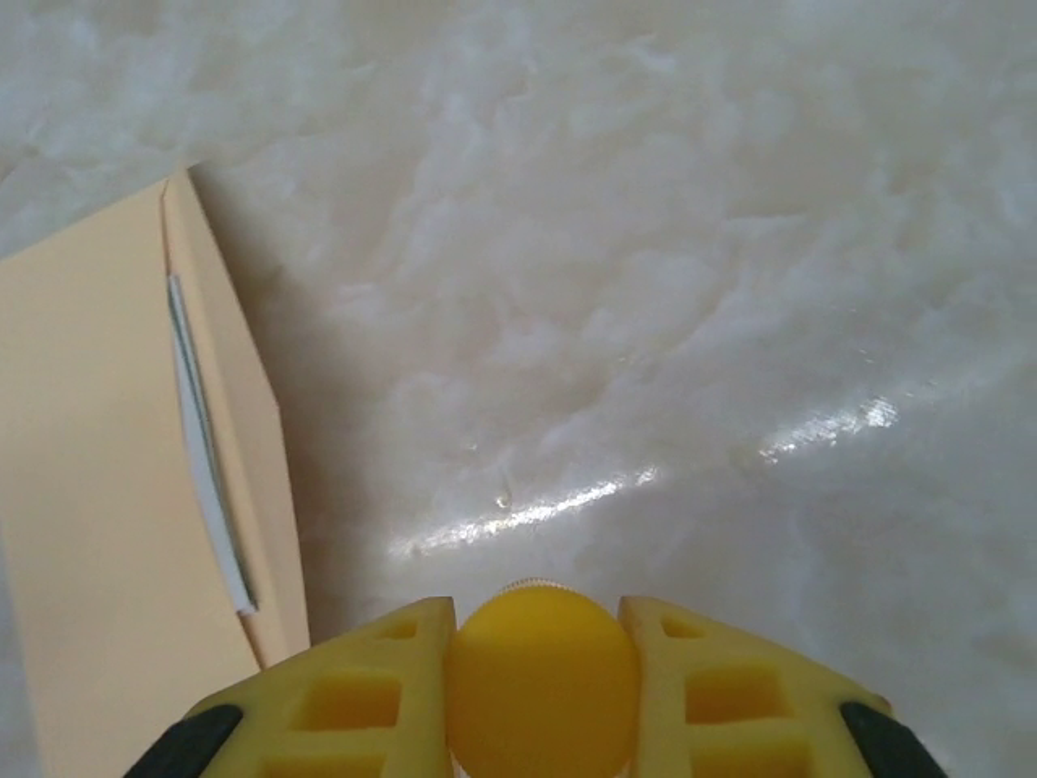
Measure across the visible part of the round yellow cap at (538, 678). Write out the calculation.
Actual size ~ 2.2 cm
Endpoints: (446, 678), (640, 678)
Apparent size = 640 - 446 = 194 px
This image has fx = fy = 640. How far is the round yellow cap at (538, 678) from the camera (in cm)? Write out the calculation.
Distance = focal length * actual size / apparent size = 640 * 2.2 / 194 = 7.3 cm
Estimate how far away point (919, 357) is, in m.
0.171
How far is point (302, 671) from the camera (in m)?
0.069
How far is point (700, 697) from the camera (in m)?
0.068
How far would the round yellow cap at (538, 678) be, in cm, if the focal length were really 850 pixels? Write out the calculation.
Distance = focal length * actual size / apparent size = 850 * 2.2 / 194 = 9.6 cm
